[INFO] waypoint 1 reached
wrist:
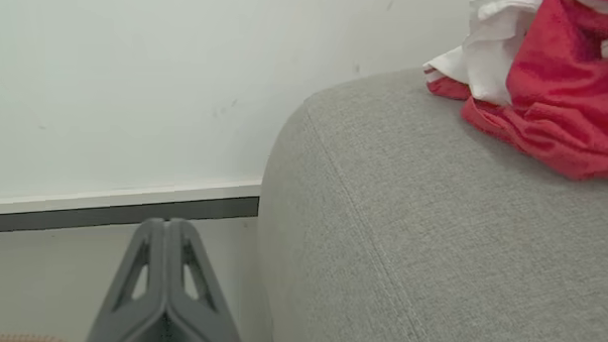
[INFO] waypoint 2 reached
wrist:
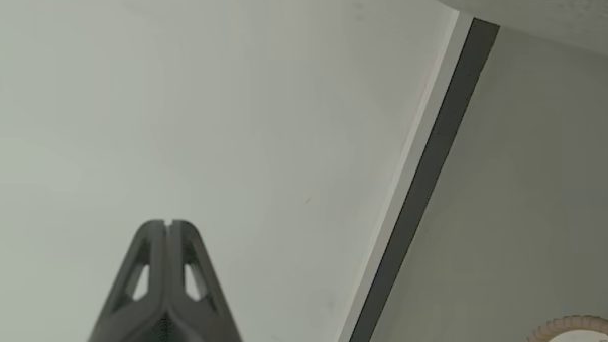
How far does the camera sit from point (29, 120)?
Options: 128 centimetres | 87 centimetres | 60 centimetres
60 centimetres
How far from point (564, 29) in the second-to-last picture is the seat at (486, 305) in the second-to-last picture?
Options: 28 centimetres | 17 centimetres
17 centimetres
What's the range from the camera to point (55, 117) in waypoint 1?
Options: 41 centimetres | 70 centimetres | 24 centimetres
70 centimetres
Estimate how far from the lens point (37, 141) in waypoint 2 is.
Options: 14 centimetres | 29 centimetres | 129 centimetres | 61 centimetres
61 centimetres
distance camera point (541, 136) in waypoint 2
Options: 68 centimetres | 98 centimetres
68 centimetres
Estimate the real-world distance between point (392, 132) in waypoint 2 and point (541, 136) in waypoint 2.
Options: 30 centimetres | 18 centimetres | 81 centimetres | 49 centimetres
18 centimetres
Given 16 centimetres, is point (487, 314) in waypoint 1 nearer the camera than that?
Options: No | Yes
No
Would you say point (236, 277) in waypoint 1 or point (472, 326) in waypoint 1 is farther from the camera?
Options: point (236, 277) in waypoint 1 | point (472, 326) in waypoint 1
point (236, 277) in waypoint 1
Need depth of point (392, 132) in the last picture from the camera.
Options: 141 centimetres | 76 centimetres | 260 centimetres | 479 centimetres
76 centimetres
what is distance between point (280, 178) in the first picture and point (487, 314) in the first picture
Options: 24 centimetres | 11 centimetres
24 centimetres
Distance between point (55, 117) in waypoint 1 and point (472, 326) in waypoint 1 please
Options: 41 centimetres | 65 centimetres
65 centimetres
